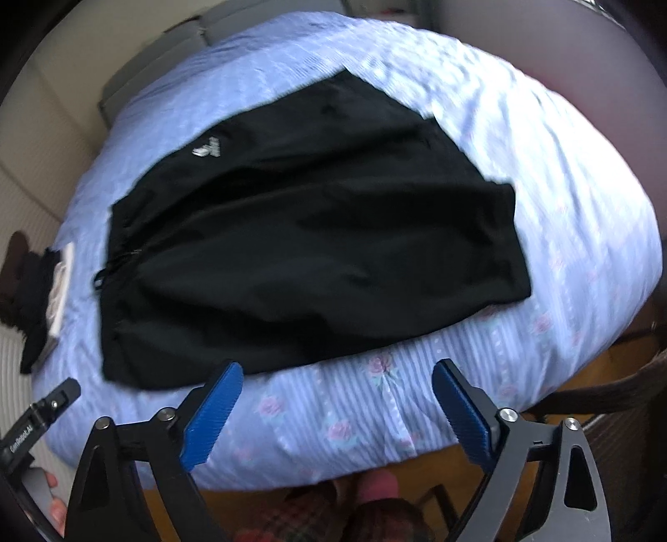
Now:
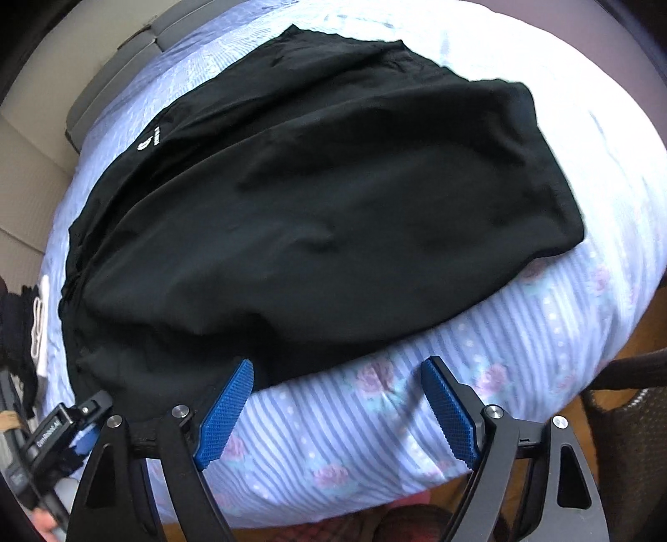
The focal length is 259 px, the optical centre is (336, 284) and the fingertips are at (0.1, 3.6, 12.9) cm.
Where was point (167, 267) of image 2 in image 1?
[240, 269]
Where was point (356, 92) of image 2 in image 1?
[392, 163]
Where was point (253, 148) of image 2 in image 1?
[311, 195]
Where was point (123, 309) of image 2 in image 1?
[193, 294]
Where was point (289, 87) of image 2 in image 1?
[343, 148]
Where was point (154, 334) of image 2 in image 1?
[224, 318]
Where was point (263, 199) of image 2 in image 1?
[319, 238]
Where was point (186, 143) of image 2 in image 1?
[253, 172]
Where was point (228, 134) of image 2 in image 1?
[290, 174]
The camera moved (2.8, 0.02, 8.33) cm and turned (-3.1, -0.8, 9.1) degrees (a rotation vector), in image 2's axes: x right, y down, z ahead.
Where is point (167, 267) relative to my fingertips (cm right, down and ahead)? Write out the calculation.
Same point in image 1: (240, 269)
Lens distortion: too large to triangulate
Estimated depth ~ 14.0 cm
Right of the camera ~ -10.8 cm
Down from the camera ~ -1.1 cm
From the fingertips = (right, down, depth) - fingertips = (-10.8, -1.1, 14.0) - (0.1, 3.6, 12.9) = (-10.9, -4.7, 1.1) cm
Would closing now pinch that exact spot? no
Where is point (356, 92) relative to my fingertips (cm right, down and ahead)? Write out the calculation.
Same point in image 1: (392, 163)
Lens distortion: too large to triangulate
Estimated depth ~ 14.6 cm
Right of the camera ~ 1.4 cm
Down from the camera ~ -13.6 cm
From the fingertips = (right, down, depth) - fingertips = (1.4, -13.6, 14.6) - (0.1, 3.6, 12.9) = (1.3, -17.2, 1.7) cm
Would closing now pinch that exact spot? no
